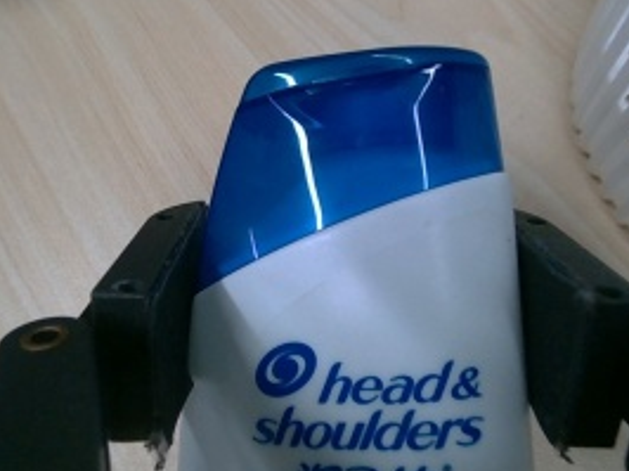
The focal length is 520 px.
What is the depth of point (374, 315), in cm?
7.5
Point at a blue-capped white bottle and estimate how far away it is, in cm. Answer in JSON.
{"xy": [358, 351], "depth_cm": 7.4}
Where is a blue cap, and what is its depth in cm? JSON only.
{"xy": [365, 128], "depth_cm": 7.8}
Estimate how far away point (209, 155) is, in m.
0.167
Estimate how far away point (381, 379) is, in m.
0.074
